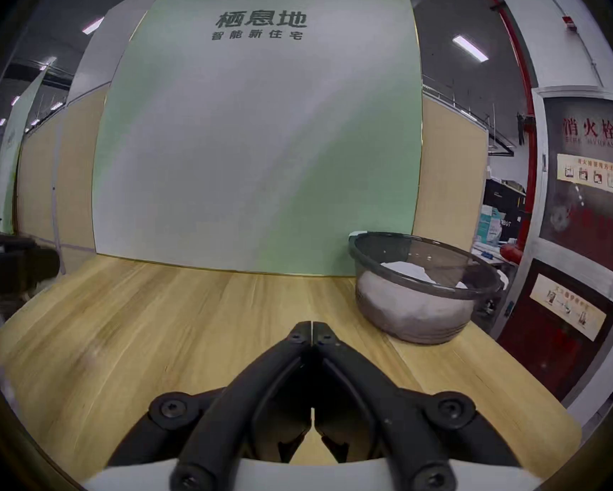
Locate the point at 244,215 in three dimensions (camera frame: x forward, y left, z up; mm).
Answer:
(535, 171, 82)

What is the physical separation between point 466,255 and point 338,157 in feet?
1.48

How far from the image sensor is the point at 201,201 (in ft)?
1.67

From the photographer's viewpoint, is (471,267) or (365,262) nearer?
(365,262)

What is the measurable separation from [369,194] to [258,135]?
0.35m

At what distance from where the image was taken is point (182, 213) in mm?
511

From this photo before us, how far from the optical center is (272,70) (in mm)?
429

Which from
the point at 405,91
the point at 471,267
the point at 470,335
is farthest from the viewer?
the point at 405,91

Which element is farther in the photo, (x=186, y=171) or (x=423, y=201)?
(x=423, y=201)

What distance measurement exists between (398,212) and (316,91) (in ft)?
1.42

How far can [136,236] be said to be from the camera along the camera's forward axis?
0.51 meters

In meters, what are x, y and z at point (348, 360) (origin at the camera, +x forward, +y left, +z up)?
(0.074, -0.017, -0.047)

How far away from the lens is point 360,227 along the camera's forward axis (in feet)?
1.89

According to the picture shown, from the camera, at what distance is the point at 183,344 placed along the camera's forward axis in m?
0.28

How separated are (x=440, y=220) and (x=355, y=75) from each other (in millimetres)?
585

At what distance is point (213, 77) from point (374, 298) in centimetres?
71.6

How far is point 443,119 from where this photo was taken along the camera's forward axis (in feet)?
1.74

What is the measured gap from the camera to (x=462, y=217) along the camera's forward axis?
26.08 inches

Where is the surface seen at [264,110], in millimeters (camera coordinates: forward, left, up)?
(463, 118, 365)

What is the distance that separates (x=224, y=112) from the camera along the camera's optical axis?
0.45m

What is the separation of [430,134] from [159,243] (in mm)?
968

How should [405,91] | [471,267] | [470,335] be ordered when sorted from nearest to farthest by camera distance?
[470,335] < [471,267] < [405,91]

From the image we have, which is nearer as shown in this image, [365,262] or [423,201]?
[365,262]
